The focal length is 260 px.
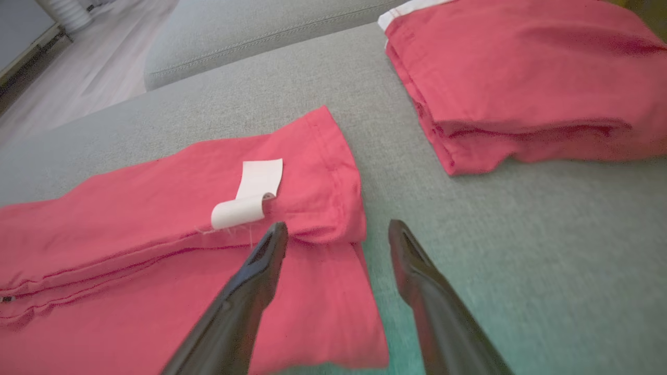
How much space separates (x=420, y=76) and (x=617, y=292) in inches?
6.47

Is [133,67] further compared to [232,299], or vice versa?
[133,67]

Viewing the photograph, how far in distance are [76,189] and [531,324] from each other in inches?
11.92

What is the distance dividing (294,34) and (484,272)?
44.7 cm

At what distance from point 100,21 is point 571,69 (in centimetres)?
340.9

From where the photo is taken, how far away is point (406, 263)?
0.083 metres

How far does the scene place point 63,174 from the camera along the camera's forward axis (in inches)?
9.06

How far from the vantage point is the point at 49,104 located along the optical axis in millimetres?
1382

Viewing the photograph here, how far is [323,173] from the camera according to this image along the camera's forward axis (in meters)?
0.143

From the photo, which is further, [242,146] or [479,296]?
[242,146]

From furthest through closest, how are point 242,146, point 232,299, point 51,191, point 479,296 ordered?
1. point 51,191
2. point 242,146
3. point 479,296
4. point 232,299

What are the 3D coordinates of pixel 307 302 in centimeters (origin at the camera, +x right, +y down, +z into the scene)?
(-1.3, 4.5, 12.2)

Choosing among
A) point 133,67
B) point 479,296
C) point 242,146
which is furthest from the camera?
point 133,67

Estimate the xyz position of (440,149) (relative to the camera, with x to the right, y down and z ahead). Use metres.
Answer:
(0.065, -0.036, 0.157)

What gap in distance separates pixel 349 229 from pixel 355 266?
0.019 metres

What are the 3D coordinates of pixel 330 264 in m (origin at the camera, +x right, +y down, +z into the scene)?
(-0.002, 0.029, 0.130)

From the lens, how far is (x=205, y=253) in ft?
0.476

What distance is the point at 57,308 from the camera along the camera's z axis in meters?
0.148

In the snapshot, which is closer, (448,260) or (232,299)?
(232,299)

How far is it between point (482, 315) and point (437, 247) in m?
0.035

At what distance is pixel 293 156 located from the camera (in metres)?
0.161

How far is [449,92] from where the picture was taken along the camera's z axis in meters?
0.153

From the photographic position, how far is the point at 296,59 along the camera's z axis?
0.866ft
